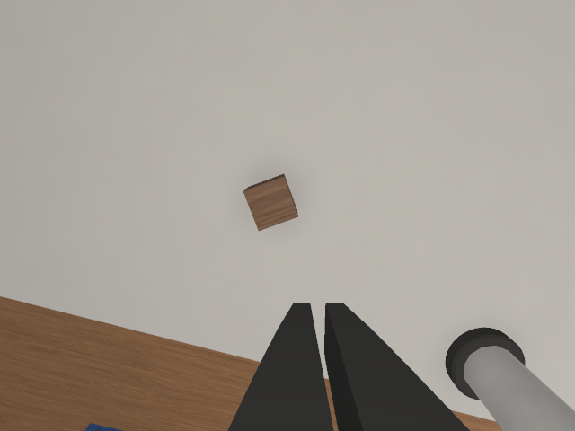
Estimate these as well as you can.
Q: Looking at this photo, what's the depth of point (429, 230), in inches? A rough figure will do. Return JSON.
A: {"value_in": 16}
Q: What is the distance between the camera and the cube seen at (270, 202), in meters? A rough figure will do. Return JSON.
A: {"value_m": 0.36}
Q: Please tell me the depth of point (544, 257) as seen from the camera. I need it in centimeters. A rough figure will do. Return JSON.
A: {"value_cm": 41}
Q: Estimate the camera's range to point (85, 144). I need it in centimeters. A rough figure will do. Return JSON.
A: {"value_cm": 39}
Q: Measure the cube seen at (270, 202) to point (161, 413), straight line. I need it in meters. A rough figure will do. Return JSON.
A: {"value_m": 1.47}
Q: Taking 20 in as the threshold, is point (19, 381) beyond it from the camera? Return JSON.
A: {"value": true}
